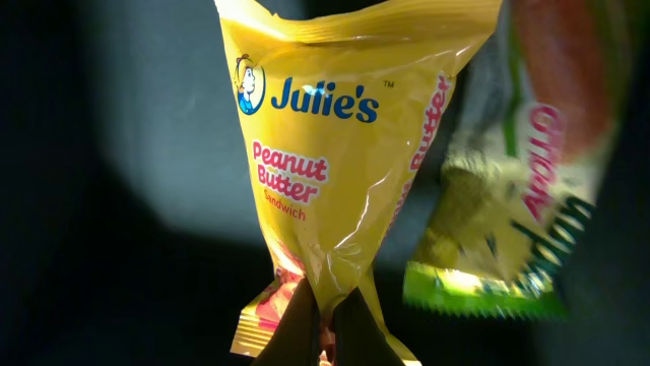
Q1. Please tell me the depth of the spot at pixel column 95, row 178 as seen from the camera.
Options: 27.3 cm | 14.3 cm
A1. 14.3 cm

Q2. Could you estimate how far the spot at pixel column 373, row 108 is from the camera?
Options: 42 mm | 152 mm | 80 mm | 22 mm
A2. 80 mm

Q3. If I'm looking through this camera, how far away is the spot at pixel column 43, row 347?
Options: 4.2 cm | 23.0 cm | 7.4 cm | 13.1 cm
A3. 13.1 cm

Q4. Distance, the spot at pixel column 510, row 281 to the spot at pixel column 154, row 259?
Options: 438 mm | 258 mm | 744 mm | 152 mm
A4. 152 mm

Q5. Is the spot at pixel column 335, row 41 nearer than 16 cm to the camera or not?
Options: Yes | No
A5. Yes

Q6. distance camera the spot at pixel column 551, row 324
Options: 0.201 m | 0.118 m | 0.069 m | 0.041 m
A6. 0.118 m

